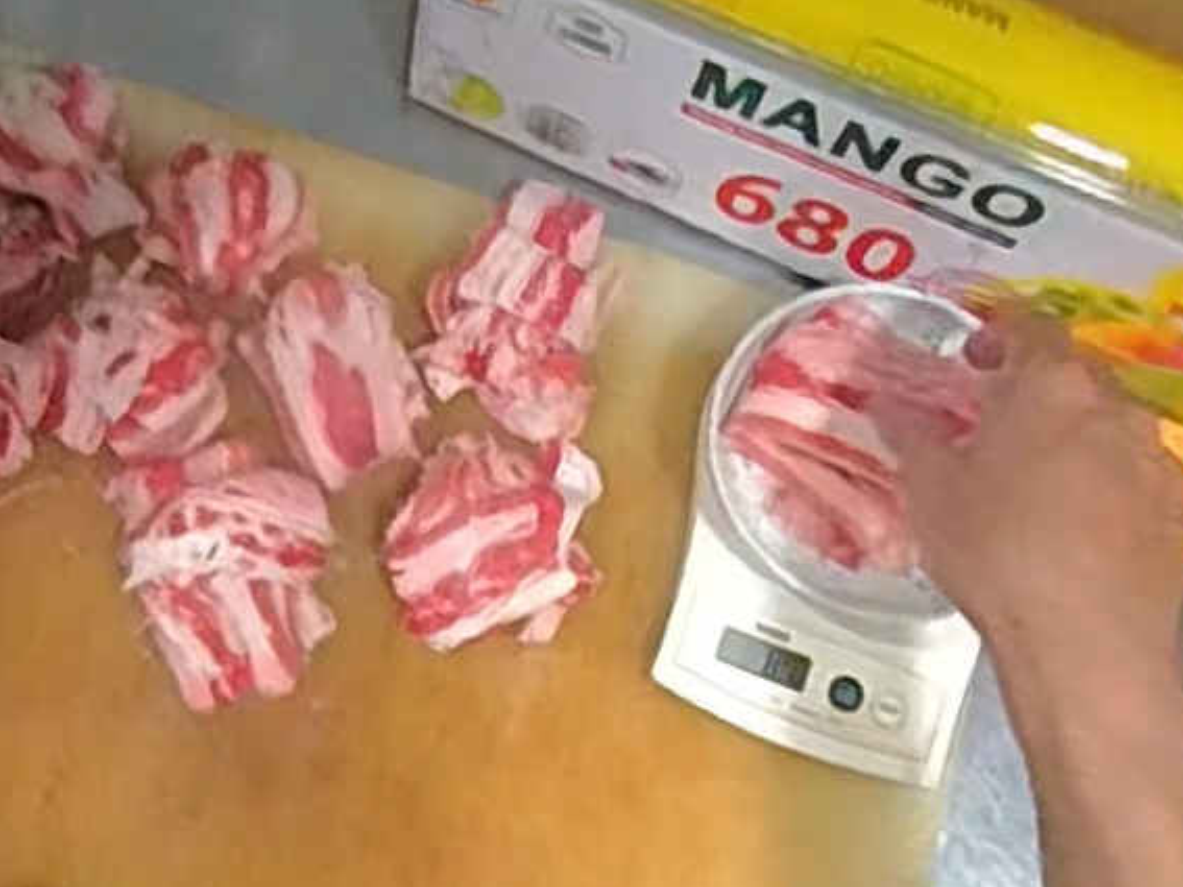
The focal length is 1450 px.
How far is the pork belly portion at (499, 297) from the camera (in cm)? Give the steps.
Endpoints: (524, 181), (524, 440)
Physical span ≈ 11.3 cm
Span in the image = 440 - 181 = 259 px
Depth = focal length × physical span / span in the image = 1450 × 11.3 / 259 = 63.3 cm
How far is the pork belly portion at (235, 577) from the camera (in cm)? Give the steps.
Endpoints: (211, 444), (211, 710)
Physical span ≈ 10.9 cm
Span in the image = 710 - 444 = 266 px
Depth = focal length × physical span / span in the image = 1450 × 10.9 / 266 = 59.4 cm
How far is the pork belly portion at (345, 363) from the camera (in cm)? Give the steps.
Endpoints: (290, 278), (385, 460)
Physical span ≈ 8.6 cm
Span in the image = √((385 - 290)² + (460 - 278)²) = 205 px
Depth = focal length × physical span / span in the image = 1450 × 8.6 / 205 = 60.8 cm
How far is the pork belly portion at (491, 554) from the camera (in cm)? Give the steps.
Endpoints: (382, 554), (586, 556)
Physical span ≈ 8.4 cm
Span in the image = √((586 - 382)² + (556 - 554)²) = 204 px
Depth = focal length × physical span / span in the image = 1450 × 8.4 / 204 = 59.7 cm
